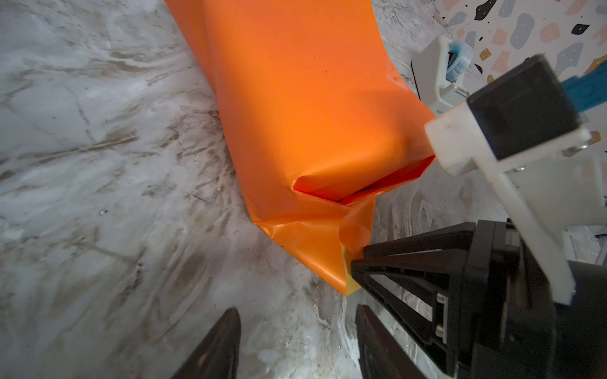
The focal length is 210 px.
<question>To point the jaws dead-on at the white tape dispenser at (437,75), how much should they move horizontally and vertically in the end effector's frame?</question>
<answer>19.8 cm to the right, 9.8 cm up</answer>
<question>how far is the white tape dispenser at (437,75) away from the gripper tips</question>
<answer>36.1 cm</answer>
